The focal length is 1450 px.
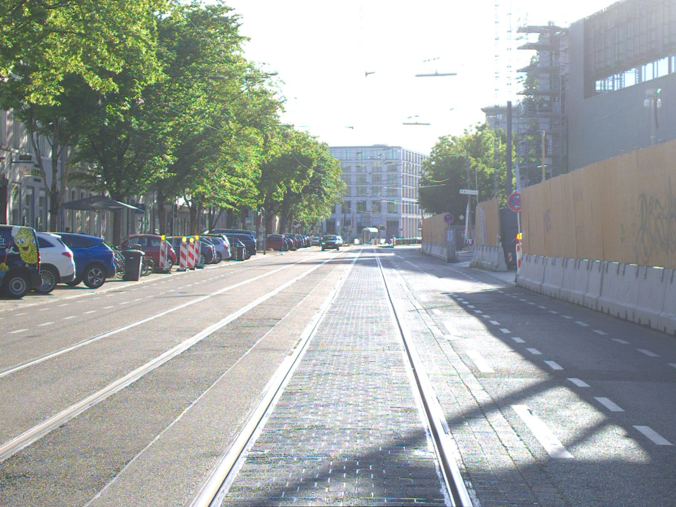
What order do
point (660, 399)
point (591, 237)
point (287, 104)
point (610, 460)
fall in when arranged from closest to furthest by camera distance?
point (610, 460)
point (660, 399)
point (591, 237)
point (287, 104)

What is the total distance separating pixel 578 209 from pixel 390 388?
21.6 metres

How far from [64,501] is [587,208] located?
26.4 metres

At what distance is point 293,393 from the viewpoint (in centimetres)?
1422

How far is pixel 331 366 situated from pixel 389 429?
16.4 ft

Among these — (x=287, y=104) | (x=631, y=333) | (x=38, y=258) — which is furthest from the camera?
(x=287, y=104)

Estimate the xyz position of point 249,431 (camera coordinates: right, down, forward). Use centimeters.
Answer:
(-67, 135, 1110)

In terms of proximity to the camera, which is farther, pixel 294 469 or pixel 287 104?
pixel 287 104

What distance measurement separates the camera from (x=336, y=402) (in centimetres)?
1305

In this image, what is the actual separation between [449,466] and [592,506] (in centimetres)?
142

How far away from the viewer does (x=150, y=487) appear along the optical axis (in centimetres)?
866

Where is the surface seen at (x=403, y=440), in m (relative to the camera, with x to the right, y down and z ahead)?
(0.48, 1.37, 10.70)

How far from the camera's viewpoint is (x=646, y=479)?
9224mm

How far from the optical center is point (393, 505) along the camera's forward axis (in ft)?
26.9

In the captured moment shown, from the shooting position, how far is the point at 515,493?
28.1 feet

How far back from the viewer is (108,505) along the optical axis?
26.3ft

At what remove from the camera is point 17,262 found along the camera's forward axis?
35802mm

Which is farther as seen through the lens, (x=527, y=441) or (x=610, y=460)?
(x=527, y=441)

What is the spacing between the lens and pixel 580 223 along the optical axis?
34.7 meters

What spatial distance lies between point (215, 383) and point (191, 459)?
502 centimetres

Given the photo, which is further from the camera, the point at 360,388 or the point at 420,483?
the point at 360,388

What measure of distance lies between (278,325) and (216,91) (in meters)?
38.4

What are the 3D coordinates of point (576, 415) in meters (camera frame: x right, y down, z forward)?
(2.03, 1.37, 12.29)
